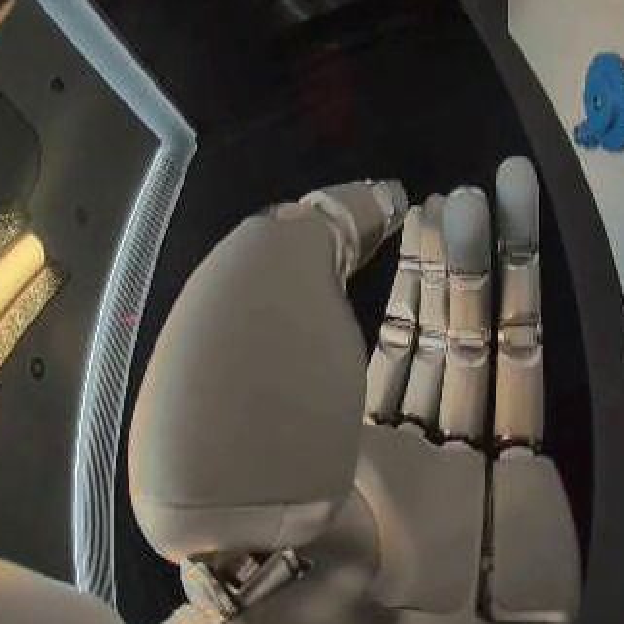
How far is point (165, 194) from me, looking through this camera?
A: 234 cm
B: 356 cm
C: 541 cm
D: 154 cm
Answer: D: 154 cm
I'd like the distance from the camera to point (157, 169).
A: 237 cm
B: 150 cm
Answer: B: 150 cm
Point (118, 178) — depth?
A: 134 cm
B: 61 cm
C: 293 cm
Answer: A: 134 cm
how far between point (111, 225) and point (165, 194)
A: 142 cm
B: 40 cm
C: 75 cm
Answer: B: 40 cm
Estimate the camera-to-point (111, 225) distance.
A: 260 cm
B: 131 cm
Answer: B: 131 cm
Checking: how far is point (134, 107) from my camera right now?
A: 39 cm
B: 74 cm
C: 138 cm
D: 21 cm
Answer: C: 138 cm
